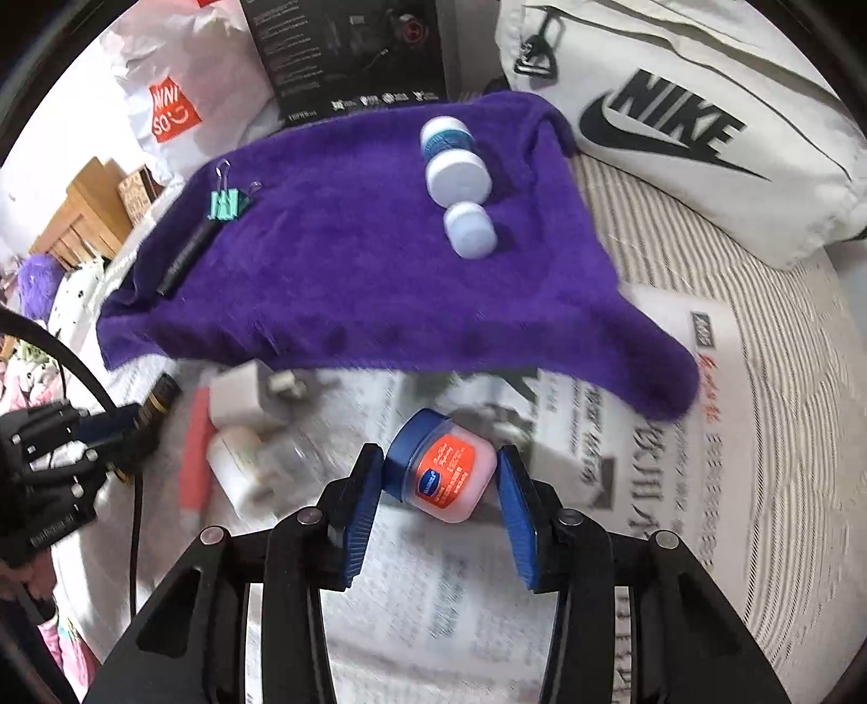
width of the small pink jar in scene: 1.4 in
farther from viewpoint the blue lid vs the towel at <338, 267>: the towel
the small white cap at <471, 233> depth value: 6.1 in
